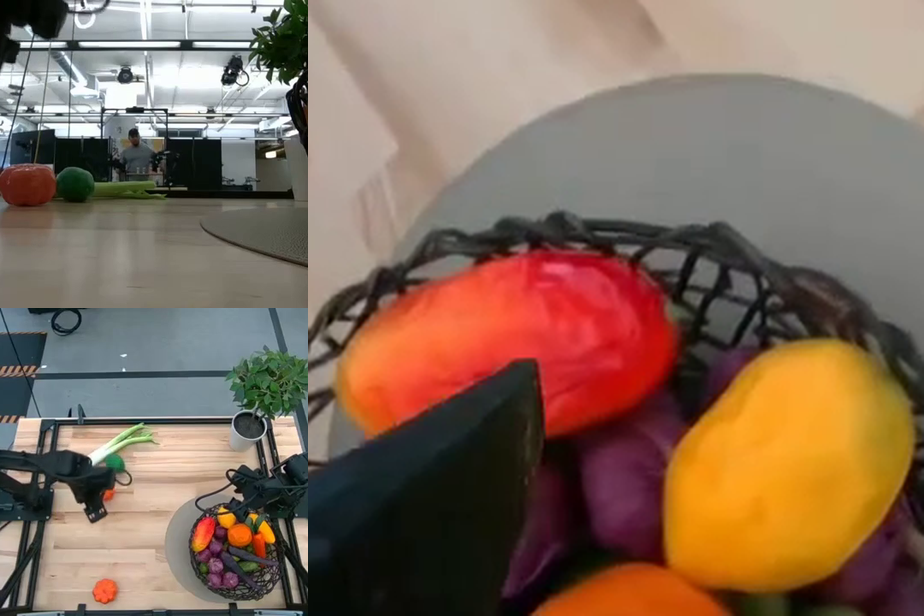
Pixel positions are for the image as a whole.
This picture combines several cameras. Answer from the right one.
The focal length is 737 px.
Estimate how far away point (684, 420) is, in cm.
24.5
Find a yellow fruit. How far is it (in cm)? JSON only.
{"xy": [782, 460], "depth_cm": 18.5}
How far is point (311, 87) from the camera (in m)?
0.399
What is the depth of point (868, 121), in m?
0.316
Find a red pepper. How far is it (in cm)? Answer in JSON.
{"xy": [512, 341], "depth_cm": 20.9}
